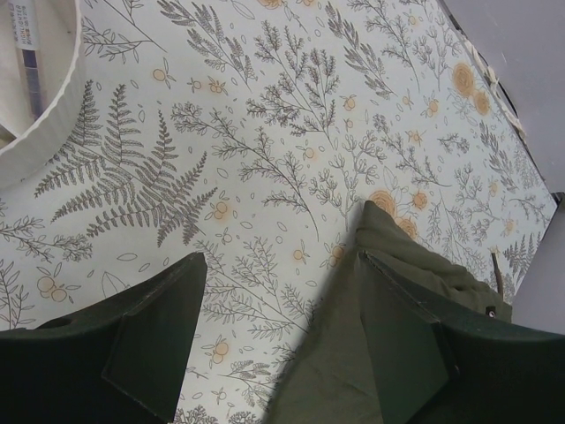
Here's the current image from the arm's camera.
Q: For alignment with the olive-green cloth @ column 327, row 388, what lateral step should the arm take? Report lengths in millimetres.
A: The lateral shift required before the jaws line up with the olive-green cloth @ column 327, row 388 is 39 mm to the right.
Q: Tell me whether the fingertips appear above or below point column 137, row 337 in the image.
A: The fingertips appear above point column 137, row 337 in the image.
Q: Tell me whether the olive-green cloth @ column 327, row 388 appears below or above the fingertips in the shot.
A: The olive-green cloth @ column 327, row 388 appears below the fingertips in the shot.
